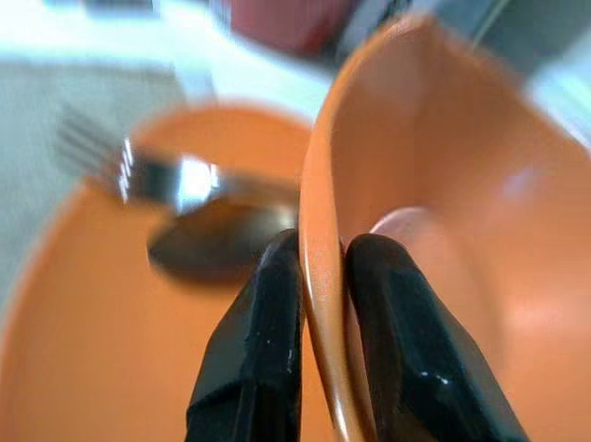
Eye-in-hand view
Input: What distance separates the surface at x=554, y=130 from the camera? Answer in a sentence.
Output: Seen from the camera, the surface at x=554, y=130 lies at a depth of 17.8 cm.
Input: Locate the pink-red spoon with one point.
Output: No pink-red spoon in view, so I can't say.
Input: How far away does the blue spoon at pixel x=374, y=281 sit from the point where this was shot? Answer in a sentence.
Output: I can't tell, because I don't see any blue spoon.
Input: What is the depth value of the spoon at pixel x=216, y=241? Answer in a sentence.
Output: The range from the camera to the spoon at pixel x=216, y=241 is 16.3 cm.
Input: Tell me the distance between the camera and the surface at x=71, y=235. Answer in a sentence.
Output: By my estimate, the surface at x=71, y=235 is 14.4 cm from the camera.
